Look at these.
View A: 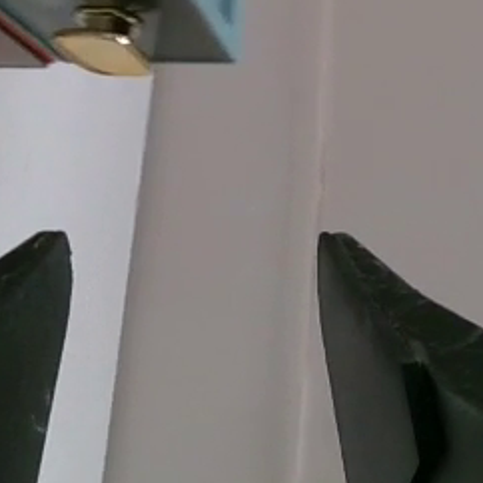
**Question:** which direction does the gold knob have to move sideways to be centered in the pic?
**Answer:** right

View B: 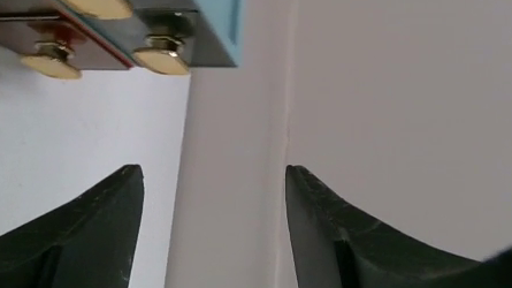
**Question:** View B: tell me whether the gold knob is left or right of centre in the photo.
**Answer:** left

